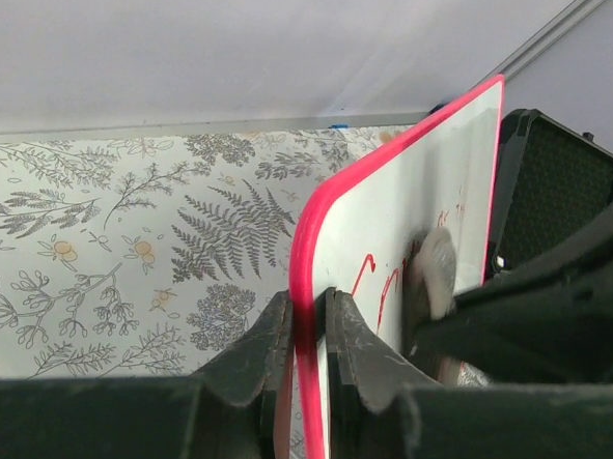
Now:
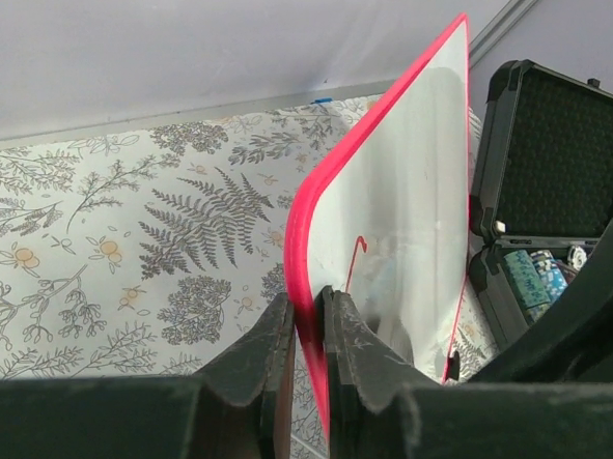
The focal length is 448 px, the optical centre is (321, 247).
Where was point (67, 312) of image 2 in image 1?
[102, 309]
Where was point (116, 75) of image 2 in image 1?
[162, 81]
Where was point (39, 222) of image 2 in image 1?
[78, 216]
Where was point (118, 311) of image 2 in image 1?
[150, 312]
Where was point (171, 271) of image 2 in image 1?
[200, 277]
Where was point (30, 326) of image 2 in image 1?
[66, 320]
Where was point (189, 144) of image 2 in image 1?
[219, 155]
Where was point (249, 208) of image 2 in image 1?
[273, 222]
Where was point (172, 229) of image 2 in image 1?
[202, 236]
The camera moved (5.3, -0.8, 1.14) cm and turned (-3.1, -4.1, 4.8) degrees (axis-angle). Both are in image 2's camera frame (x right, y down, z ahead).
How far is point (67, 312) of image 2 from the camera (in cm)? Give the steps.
Same point in image 1: (102, 309)
Lens distortion: small
Corrected for the turn = (102, 309) rotated by (3.1, 4.1, -4.8) degrees = (146, 299)
Disparity in x = 146 - 67 = 79 px
Pixels from centre = 146 - 321 = -175 px
Depth = (focal length * move right - pixels from centre * move ahead) / disparity = (448 * 5.3 - (-175) * 1.14) / 79 = (2374.4 - (-199.5)) / 79 = 2573.9 / 79 = 32.6 cm
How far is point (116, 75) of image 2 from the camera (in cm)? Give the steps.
Same point in image 1: (162, 81)
Lens distortion: small
Corrected for the turn = (162, 81) rotated by (3.1, 4.1, -4.8) degrees = (180, 70)
Disparity in x = 180 - 116 = 64 px
Pixels from centre = 180 - 321 = -141 px
Depth = (focal length * move right - pixels from centre * move ahead) / disparity = (448 * 5.3 - (-141) * 1.14) / 64 = (2374.4 - (-160.74)) / 64 = 2535.14 / 64 = 39.6 cm
